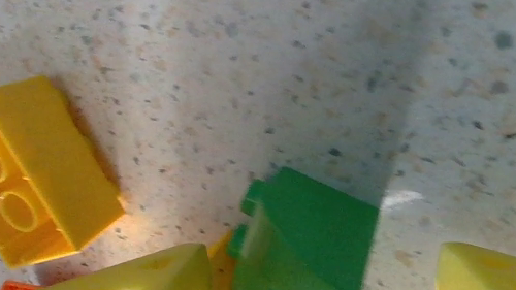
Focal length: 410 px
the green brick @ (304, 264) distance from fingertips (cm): 1.5
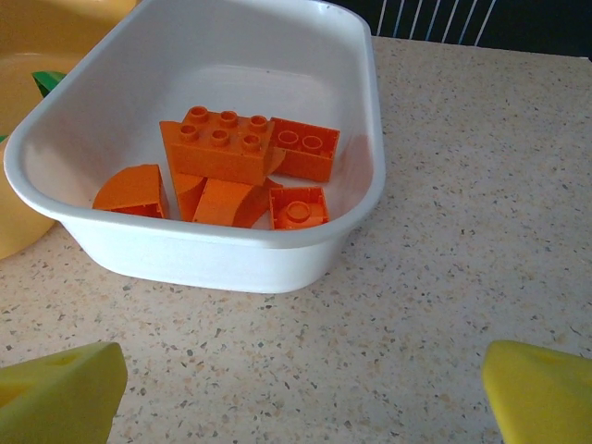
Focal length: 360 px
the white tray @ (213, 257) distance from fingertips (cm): 6.6
